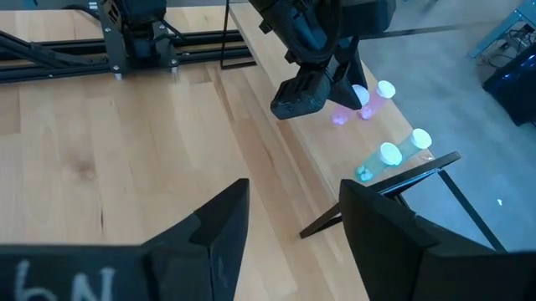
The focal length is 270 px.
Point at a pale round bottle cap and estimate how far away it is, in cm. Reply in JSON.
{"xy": [389, 151], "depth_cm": 32.1}
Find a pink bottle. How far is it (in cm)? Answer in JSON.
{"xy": [386, 90], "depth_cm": 37.8}
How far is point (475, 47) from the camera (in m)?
2.72
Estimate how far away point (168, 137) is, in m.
0.49
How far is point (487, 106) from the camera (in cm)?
231.6
